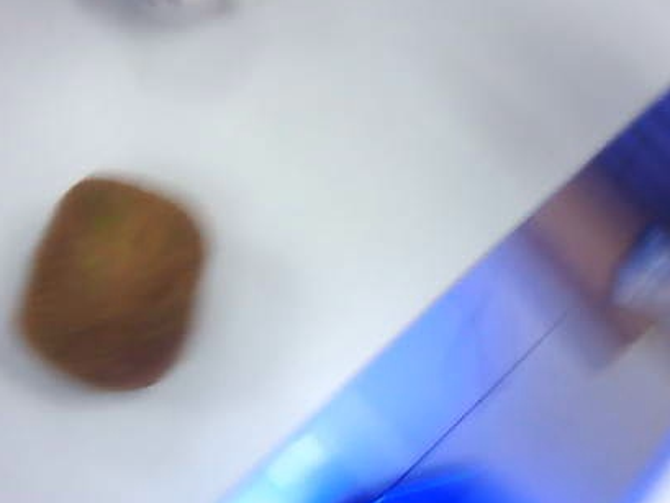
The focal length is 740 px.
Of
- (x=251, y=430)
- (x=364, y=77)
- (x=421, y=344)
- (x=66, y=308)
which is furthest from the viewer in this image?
(x=364, y=77)

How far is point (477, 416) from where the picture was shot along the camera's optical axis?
0.913 feet

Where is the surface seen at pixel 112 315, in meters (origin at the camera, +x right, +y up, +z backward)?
(-0.066, -0.019, -0.222)

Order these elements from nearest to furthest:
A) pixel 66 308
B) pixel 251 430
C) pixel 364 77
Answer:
1. pixel 66 308
2. pixel 251 430
3. pixel 364 77

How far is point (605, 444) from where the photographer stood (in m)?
0.287

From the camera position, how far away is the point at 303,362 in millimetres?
274

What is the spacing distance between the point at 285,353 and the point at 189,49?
5.31 inches

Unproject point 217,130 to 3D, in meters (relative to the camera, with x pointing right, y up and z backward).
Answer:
(-0.048, 0.049, -0.304)

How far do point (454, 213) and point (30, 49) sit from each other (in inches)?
7.14

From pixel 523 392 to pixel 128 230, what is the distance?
16.0 centimetres

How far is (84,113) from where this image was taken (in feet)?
0.964

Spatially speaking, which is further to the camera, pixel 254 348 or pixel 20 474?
pixel 254 348

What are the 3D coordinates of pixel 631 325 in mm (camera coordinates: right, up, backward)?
(124, -31, -309)

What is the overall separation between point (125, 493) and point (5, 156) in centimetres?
13.1

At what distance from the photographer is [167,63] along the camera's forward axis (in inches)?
12.25

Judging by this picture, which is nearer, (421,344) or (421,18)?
(421,344)

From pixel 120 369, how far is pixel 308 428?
7.2 centimetres

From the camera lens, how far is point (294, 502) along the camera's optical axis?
255mm

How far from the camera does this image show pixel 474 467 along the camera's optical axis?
271mm

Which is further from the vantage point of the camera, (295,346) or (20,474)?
(295,346)

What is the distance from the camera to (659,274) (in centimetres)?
32.1

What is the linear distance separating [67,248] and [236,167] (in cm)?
9.0

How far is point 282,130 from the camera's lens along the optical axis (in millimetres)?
311
